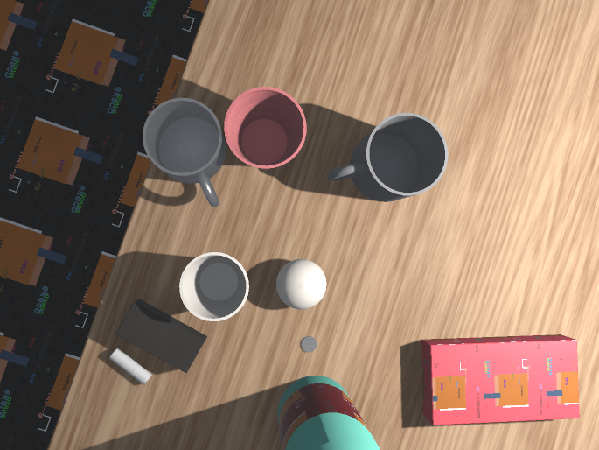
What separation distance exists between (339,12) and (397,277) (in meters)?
0.33

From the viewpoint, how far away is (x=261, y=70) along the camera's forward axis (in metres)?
0.72

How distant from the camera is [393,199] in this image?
2.227ft

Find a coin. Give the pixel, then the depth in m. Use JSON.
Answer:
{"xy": [309, 344], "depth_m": 0.719}

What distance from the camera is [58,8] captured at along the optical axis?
1491 millimetres

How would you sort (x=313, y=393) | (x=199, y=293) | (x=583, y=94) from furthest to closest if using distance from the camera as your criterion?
1. (x=583, y=94)
2. (x=199, y=293)
3. (x=313, y=393)

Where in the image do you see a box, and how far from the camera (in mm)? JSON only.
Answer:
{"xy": [499, 379], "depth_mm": 696}

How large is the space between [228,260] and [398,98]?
0.28 metres

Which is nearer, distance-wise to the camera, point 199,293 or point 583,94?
point 199,293

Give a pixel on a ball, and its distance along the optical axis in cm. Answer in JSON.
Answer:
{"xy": [301, 284], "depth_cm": 66.5}

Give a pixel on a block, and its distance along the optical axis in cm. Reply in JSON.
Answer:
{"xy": [161, 335], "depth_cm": 67.6}

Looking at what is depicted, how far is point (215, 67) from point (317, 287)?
28.5cm

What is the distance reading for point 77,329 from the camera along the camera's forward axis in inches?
58.18

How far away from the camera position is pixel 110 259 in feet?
4.88

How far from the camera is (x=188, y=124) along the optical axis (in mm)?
713

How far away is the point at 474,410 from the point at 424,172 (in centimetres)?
27.5

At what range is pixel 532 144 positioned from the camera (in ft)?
2.45

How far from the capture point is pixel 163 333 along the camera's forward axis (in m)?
0.68

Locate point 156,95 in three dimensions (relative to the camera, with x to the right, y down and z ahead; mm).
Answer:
(-352, -317, 1503)

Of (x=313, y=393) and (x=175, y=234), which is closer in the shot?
(x=313, y=393)

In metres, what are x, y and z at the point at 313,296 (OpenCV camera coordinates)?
(0.015, 0.078, 0.671)
